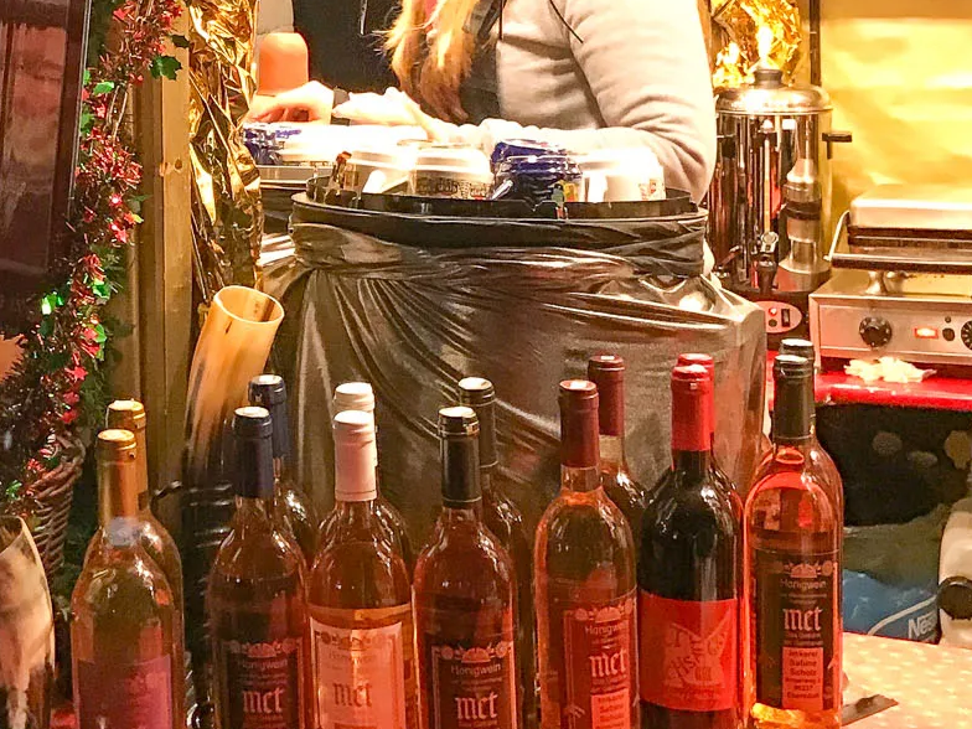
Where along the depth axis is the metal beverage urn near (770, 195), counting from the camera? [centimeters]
Approximately 371.2 centimeters.

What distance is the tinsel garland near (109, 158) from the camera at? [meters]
Depth: 1.891 meters.

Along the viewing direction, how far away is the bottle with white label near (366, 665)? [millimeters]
It's 1676 millimeters away.

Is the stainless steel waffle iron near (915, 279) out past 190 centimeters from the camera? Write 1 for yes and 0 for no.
1

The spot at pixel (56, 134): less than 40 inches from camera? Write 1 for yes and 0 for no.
0

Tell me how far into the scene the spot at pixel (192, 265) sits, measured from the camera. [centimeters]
About 198.9 centimeters from the camera.

